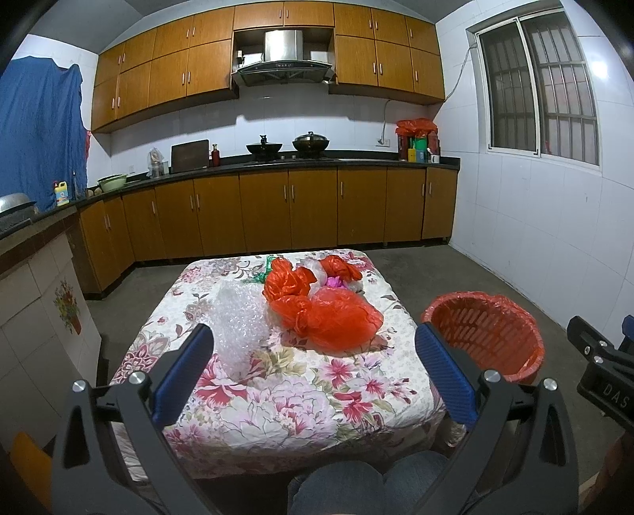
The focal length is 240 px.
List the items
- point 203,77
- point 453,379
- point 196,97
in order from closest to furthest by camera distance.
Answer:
1. point 453,379
2. point 203,77
3. point 196,97

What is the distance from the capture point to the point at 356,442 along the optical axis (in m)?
0.244

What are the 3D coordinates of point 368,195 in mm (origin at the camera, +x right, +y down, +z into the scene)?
(423, -505, 1885)

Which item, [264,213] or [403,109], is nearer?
[264,213]

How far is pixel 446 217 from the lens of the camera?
6.693ft

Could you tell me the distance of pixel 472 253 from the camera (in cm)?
182.7

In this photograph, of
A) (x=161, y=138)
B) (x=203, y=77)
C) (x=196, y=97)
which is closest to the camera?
(x=203, y=77)

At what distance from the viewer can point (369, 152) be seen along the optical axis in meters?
2.254

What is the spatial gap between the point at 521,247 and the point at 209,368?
1.883m

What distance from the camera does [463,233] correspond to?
1.930 metres

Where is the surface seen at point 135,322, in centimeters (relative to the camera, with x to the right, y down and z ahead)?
(-110.7, 39.0, 115.3)

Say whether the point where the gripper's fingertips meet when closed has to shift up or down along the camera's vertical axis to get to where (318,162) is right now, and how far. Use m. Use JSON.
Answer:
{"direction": "up", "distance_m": 0.761}

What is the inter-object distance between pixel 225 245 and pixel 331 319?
172.1 cm

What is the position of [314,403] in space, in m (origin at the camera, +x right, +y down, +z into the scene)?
(-0.002, 0.190, 0.280)

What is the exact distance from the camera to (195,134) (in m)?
1.973

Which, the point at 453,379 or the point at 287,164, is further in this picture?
the point at 287,164

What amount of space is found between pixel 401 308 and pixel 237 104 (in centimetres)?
235.4

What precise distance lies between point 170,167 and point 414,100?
259.2 cm

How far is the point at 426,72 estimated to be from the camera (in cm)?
164.6

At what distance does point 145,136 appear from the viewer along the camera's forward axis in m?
1.869

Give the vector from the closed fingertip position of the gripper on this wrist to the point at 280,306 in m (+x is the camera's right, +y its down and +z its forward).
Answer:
(-0.056, 0.039, 0.241)

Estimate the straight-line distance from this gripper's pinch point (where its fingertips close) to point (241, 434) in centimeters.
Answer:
22.9

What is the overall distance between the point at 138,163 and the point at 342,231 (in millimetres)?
2281

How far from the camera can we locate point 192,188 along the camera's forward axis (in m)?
1.678

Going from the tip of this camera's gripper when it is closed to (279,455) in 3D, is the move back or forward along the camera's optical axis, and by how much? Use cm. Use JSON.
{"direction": "forward", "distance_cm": 10.1}

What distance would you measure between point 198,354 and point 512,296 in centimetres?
184.0

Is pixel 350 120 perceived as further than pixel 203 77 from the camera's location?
Yes
